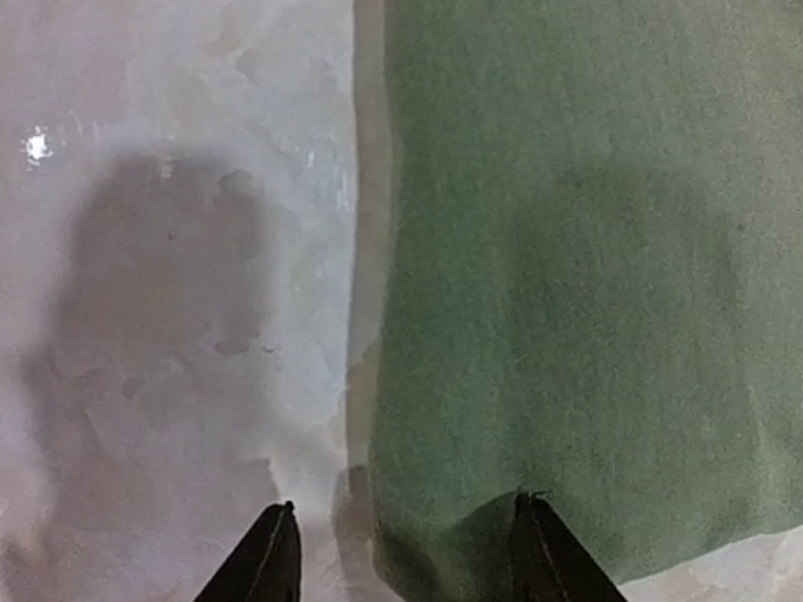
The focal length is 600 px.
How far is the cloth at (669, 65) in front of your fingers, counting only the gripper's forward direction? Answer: 6.0 cm
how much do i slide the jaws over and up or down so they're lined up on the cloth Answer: Right: 5.9 cm and up: 6.9 cm
